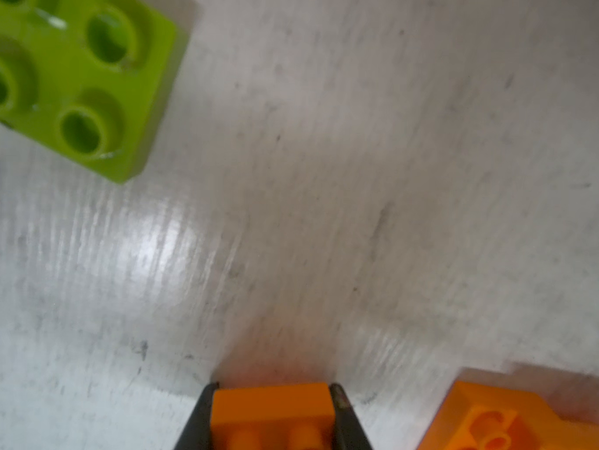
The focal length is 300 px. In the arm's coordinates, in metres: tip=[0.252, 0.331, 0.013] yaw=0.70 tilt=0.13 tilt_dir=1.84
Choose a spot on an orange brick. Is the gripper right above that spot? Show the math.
Orange brick: pixel (270, 425)
Going straight down, the gripper lands at: (274, 406)
Offset right in the picture ≈ -0.002 m
Offset up in the picture ≈ 0.013 m (as if seen from straight overhead; perspective puts the point's pixel below the landing spot)
Picture right, in the arm's axes = (cos(yaw), sin(yaw)) = (cos(0.70), sin(0.70)) = (0.765, 0.644)
Picture up, in the arm's axes = (-sin(yaw), cos(yaw)) = (-0.644, 0.765)
Move = offset right × picture right + offset up × picture up = -0.002 × (0.765, 0.644) + 0.013 × (-0.644, 0.765) = (-0.010, 0.009) m
Goal = tip + move = (0.252, 0.331) + (-0.010, 0.009) = (0.242, 0.340) m
Length of the move = √((-0.010)² + 0.009²) = 0.013 m
Lined up (within 0.02 m)? 0.013 < 0.02, so yes
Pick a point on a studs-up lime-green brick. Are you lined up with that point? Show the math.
Studs-up lime-green brick: pixel (56, 54)
Going straight down, the gripper lands at: (274, 406)
Offset right in the picture ≈ -0.045 m
Offset up in the picture ≈ 0.093 m
Picture right, in the arm's axes = (cos(yaw), sin(yaw)) = (cos(0.70), sin(0.70)) = (0.765, 0.644)
Picture up, in the arm's axes = (-sin(yaw), cos(yaw)) = (-0.644, 0.765)
Move = offset right × picture right + offset up × picture up = -0.045 × (0.765, 0.644) + 0.093 × (-0.644, 0.765) = (-0.094, 0.042) m
Goal = tip + move = (0.252, 0.331) + (-0.094, 0.042) = (0.158, 0.373) m
Length of the move = √((-0.094)² + 0.042²) = 0.103 m
Lined up (within 0.02 m)? 0.103 ≥ 0.02, so no
